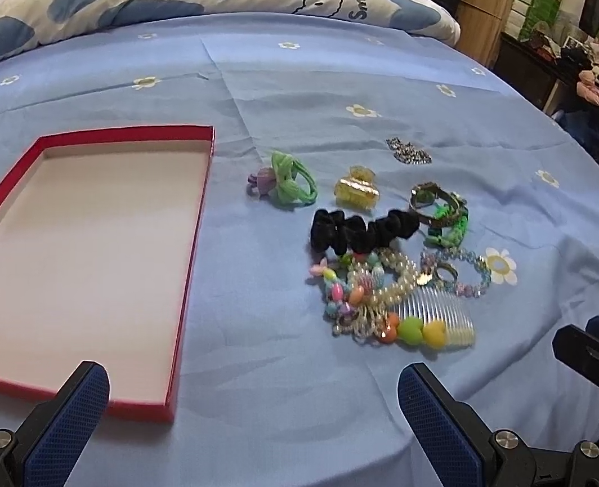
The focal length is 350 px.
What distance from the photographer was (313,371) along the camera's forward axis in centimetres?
19.7

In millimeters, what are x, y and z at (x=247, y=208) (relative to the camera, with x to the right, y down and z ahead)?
(-44, -31, 295)

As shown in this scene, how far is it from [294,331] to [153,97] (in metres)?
0.388

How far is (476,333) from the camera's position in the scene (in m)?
0.234

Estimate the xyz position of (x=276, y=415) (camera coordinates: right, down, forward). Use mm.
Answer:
(-11, 93, 173)

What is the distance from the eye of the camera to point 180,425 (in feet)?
0.523

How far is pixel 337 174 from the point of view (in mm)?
352

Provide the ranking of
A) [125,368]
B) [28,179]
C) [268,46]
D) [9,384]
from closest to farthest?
[9,384] → [125,368] → [28,179] → [268,46]

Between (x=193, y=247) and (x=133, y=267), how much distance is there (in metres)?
0.047

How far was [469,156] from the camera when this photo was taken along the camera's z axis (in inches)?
17.55

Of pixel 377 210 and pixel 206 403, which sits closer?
pixel 206 403

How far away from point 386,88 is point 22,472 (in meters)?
0.654

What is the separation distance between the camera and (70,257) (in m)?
0.226

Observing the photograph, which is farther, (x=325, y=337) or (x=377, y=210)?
(x=377, y=210)

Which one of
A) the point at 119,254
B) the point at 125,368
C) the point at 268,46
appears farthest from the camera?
the point at 268,46

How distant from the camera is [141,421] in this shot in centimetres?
15.5

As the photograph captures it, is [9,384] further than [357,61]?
No

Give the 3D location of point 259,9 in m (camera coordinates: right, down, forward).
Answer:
(-0.085, -0.629, 0.777)

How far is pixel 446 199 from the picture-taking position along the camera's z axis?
33.7cm

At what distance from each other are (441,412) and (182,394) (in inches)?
5.67

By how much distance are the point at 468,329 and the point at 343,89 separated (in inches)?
16.73

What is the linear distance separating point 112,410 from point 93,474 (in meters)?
0.040

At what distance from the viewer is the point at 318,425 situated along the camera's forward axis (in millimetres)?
172
